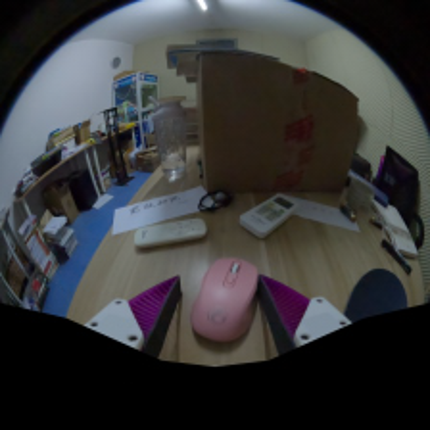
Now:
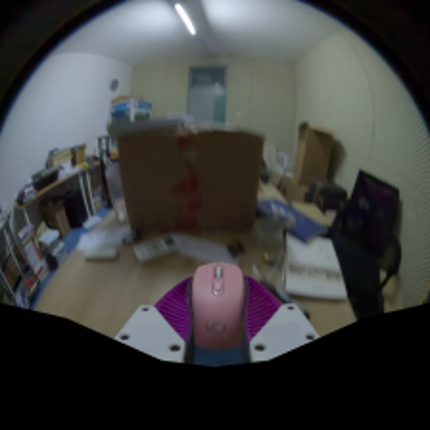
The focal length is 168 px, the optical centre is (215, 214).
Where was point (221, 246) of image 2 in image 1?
[335, 209]
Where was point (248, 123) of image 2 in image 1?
hidden
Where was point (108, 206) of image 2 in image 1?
[118, 182]
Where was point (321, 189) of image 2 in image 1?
[352, 158]
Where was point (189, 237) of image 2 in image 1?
[294, 198]
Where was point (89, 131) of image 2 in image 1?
[92, 108]
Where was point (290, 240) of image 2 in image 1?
[377, 204]
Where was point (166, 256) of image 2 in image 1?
[288, 225]
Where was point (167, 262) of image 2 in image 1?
[297, 233]
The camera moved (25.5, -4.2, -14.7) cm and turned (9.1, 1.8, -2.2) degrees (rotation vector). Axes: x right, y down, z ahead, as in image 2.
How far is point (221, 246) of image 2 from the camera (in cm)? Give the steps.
Same point in image 1: (335, 209)
Lens distortion: too large to triangulate
Estimated depth ≈ 47.8 cm
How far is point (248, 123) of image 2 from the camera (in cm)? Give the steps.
Same point in image 1: hidden, so can't triangulate
Estimated depth ≈ 319.9 cm
